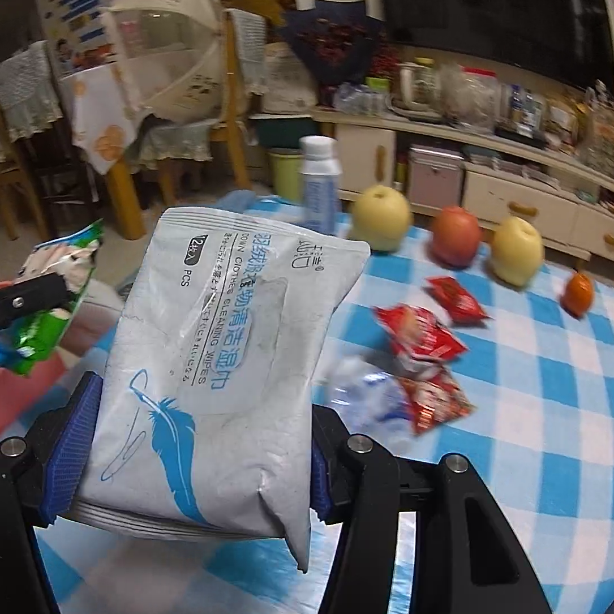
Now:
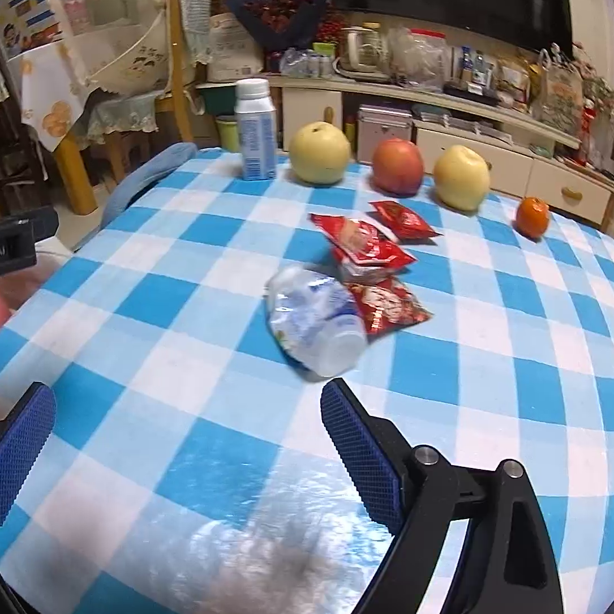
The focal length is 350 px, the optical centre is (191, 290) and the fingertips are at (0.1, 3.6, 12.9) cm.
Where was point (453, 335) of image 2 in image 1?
[491, 429]
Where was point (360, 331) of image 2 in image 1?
[409, 436]
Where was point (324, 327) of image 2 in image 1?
[376, 429]
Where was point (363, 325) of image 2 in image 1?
[412, 428]
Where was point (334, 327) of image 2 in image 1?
[386, 431]
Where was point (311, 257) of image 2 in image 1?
[368, 341]
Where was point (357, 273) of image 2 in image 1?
[412, 367]
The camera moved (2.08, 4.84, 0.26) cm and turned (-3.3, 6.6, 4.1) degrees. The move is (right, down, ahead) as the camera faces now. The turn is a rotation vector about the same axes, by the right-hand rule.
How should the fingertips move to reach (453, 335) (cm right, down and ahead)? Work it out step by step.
Same point in image 1: (491, 429)
Lens distortion: too large to triangulate
Estimated depth ≈ 21.2 cm
Right of the camera ≈ 20.2 cm
Down from the camera ≈ 3.5 cm
From the fingertips = (right, down, depth) − fingertips = (20.2, 3.5, 21.2) − (0.1, 3.6, 12.9) = (20.1, -0.1, 8.3) cm
Between the fingers? no
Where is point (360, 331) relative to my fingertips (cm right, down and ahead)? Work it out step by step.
Same point in image 1: (409, 436)
Lens distortion: too large to triangulate
Estimated depth ≈ 19.6 cm
Right of the camera ≈ 10.4 cm
Down from the camera ≈ 2.6 cm
From the fingertips = (right, down, depth) − fingertips = (10.4, 2.6, 19.6) − (0.1, 3.6, 12.9) = (10.3, -1.0, 6.7) cm
Between the fingers? no
